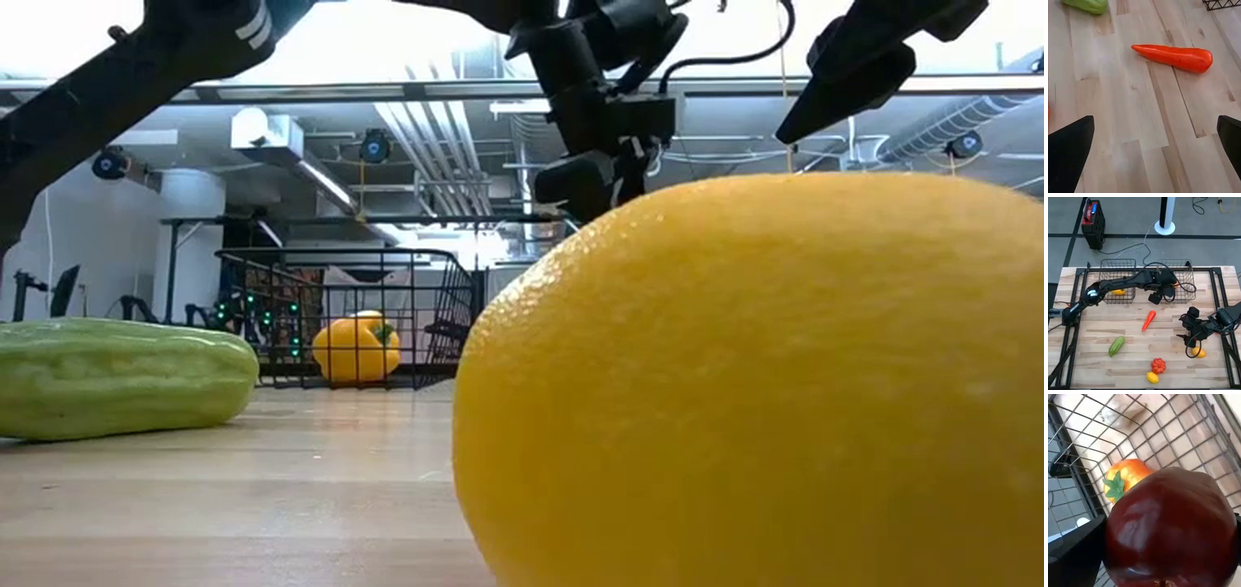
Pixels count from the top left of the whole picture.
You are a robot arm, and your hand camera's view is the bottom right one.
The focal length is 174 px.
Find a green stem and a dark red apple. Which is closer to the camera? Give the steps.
Green stem: at (1115, 486), depth ≈ 23.1 cm
Dark red apple: at (1171, 525), depth ≈ 7.3 cm
Comparison: 7.3 < 23.1
Answer: dark red apple
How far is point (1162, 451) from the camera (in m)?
0.26
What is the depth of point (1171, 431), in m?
0.25
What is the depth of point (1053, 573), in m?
0.06
